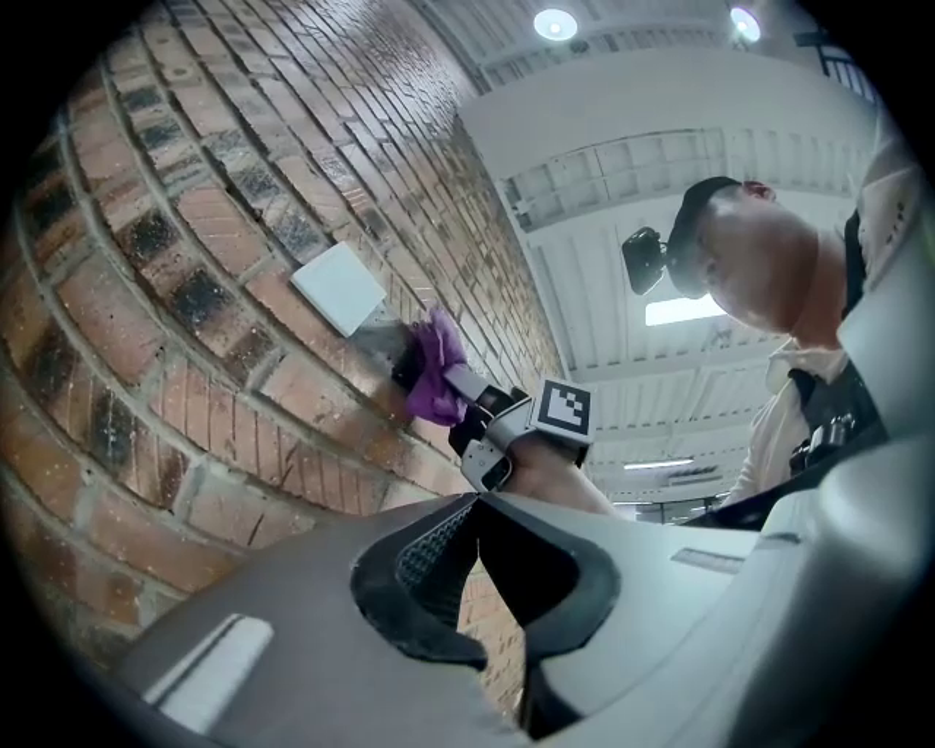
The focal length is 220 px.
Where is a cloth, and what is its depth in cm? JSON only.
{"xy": [433, 401], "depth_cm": 28.1}
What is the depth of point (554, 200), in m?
1.10
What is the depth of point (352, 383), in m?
0.23
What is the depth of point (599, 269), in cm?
128.2
